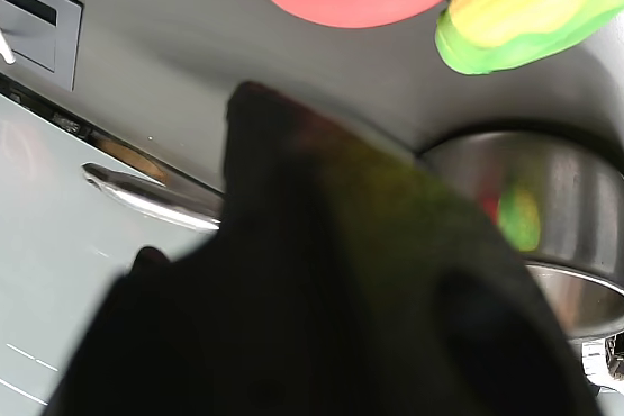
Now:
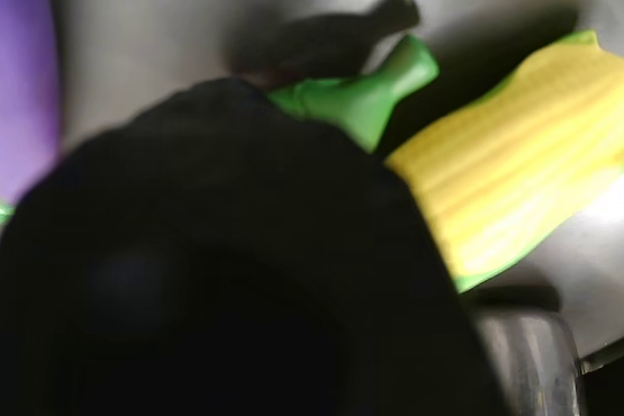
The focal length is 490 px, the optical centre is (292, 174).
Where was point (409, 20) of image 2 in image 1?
out of view
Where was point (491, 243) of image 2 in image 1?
[547, 10]
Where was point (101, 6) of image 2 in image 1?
out of view
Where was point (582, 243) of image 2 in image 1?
out of view
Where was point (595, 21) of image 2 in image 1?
out of view
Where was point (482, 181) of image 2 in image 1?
out of view
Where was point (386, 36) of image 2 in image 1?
out of view
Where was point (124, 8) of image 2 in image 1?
out of view
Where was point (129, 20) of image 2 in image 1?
out of view
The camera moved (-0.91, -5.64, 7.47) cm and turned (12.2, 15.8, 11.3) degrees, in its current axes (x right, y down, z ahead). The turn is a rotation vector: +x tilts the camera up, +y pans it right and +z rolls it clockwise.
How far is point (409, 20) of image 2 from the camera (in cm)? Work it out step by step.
In image 1: out of view, so can't triangulate
Estimated depth ~ 11.5 cm
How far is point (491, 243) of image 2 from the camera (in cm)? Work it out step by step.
In image 1: (547, 10)
Lens distortion: too large to triangulate
Estimated depth ~ 11.0 cm
